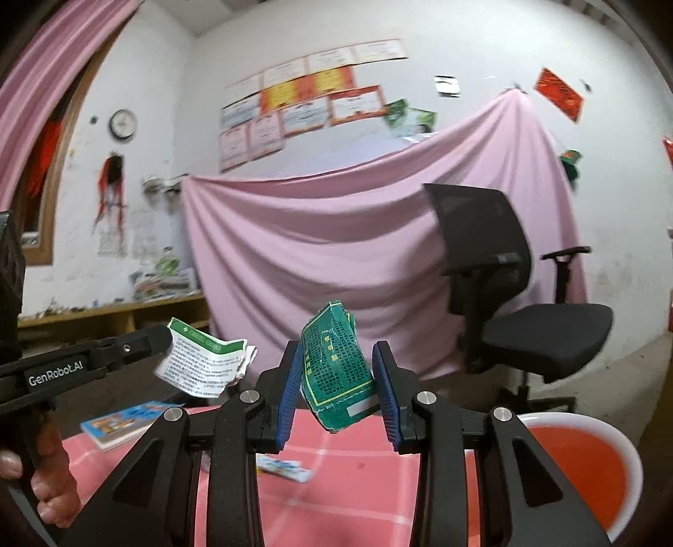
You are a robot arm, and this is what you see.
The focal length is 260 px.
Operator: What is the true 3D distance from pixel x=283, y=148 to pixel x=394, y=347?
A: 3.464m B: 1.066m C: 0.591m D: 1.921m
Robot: B
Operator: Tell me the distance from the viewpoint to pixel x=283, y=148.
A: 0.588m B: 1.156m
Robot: B
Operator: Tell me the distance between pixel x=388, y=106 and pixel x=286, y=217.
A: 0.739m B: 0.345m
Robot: A
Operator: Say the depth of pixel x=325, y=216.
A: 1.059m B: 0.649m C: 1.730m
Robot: A
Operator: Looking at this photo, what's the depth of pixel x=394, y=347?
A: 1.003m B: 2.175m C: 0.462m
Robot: A
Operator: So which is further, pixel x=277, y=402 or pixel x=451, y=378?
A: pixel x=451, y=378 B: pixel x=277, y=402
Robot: A
